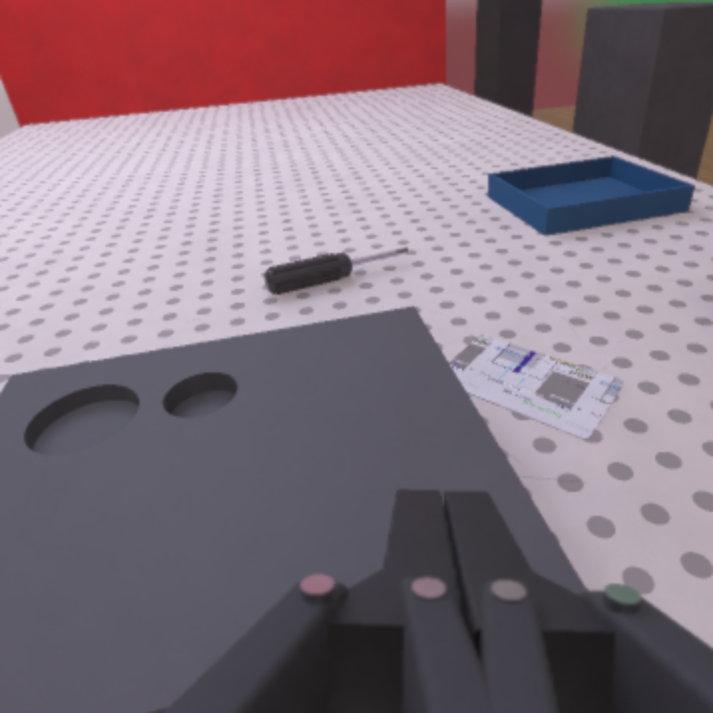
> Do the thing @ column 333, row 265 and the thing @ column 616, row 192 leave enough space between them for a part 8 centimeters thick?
yes
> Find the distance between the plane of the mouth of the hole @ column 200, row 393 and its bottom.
1 centimeter
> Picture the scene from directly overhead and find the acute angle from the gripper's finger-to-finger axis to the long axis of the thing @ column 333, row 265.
25 degrees
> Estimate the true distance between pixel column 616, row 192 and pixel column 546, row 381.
33 centimeters
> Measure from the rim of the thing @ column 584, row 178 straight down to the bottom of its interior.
2 centimeters
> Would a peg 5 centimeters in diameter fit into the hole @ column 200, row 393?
no
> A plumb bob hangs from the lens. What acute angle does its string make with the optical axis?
56 degrees
